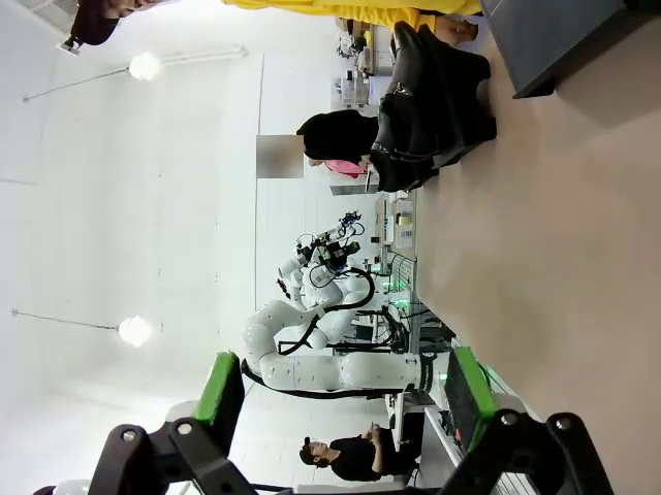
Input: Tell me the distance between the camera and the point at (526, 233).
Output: From where the picture was taken, the point at (526, 233) is about 1.6 feet away.
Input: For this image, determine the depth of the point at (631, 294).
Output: The camera depth at the point at (631, 294) is 0.8 feet.
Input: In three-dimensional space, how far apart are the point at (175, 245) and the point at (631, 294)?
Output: The segment joining the point at (175, 245) and the point at (631, 294) has a length of 17.8 feet.
